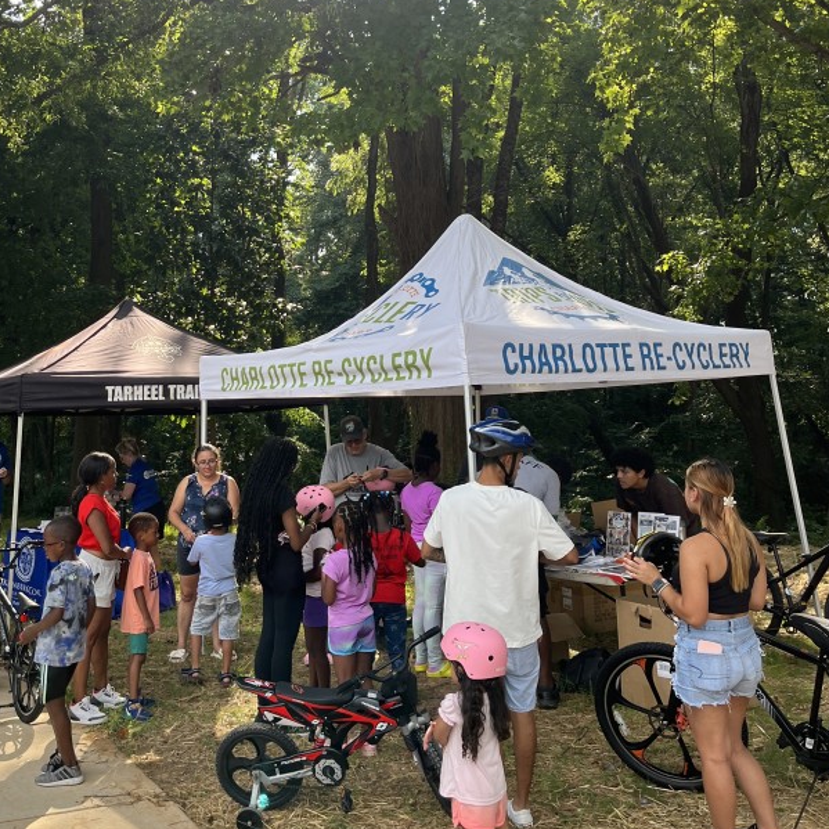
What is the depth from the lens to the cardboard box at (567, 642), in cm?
790.6
